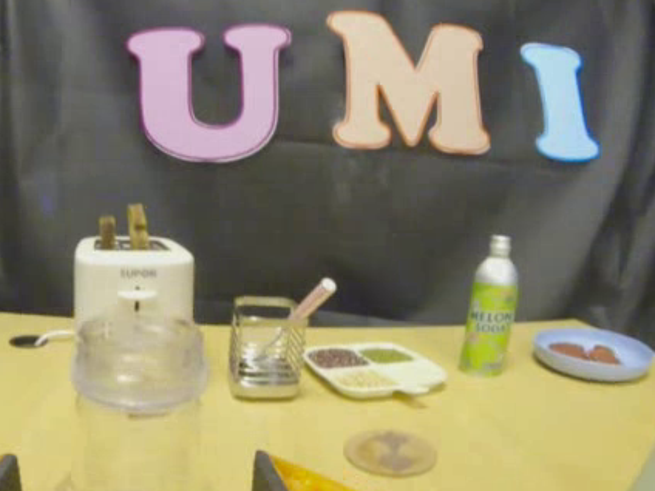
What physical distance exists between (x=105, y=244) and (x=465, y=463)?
46.2 cm

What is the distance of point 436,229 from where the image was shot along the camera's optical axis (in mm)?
1017

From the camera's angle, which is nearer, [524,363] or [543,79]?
[524,363]

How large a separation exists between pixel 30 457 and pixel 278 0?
983 millimetres

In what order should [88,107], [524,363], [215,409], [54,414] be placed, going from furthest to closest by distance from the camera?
1. [88,107]
2. [524,363]
3. [215,409]
4. [54,414]

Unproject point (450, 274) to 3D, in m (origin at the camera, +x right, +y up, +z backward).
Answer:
(0.258, -0.063, -1.031)

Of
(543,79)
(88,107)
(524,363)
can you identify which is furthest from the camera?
(543,79)

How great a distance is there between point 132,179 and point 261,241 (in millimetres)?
275

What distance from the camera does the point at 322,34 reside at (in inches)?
36.96

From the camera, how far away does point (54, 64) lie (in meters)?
0.81

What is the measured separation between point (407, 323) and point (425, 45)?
2.146 feet

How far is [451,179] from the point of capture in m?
1.02

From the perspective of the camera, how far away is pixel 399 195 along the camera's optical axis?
99.2 cm

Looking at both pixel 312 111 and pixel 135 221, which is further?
pixel 312 111

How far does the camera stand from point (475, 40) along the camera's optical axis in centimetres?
102.5

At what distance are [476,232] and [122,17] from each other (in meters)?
0.86

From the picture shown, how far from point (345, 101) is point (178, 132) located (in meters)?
0.33

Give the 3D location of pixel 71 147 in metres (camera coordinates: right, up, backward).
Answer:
(-0.465, 0.219, -0.844)

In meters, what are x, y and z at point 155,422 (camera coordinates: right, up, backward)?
(-0.043, -0.054, -0.120)

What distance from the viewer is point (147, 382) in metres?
0.12

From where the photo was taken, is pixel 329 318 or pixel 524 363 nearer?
pixel 524 363

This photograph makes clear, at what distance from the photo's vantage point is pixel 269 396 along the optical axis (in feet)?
1.72

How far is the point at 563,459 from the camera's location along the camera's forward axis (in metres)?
0.44
